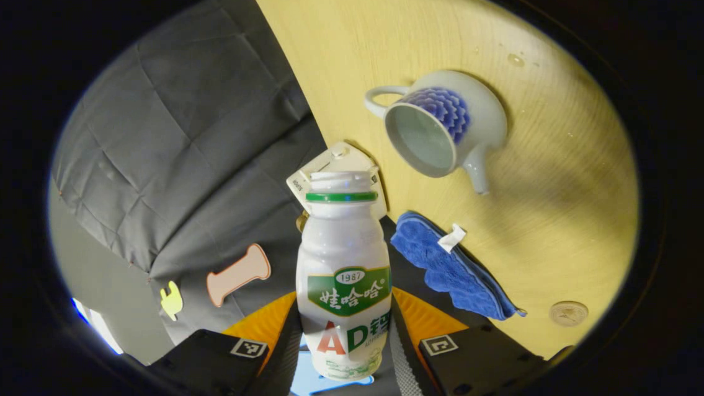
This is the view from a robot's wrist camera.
**Range to point column 280, row 205 (cm)? Round it. Answer in a sentence.**
The camera depth at point column 280, row 205 is 69 cm.

**Estimate the distance between the camera and point column 195, row 299. Measure in cm. Round it. Answer in a sentence.**
Looking through the camera, point column 195, row 299 is about 52 cm away.

**Is distance camera to point column 486, row 97 smaller than 24 cm?**
yes

**Tell me the distance from the viewpoint to point column 428, row 98. Measure in cm. Round it. Answer in a sentence.**
Measured from the camera, point column 428, row 98 is 11 cm away.

**What depth does the camera see point column 348, row 349 at (cm)? Round it. Answer in a sentence.**
Point column 348, row 349 has a depth from the camera of 9 cm.

**Depth of point column 476, row 162 from the viewer (cm)? Round it. Answer in a sentence.**
From where the picture was taken, point column 476, row 162 is about 12 cm away.

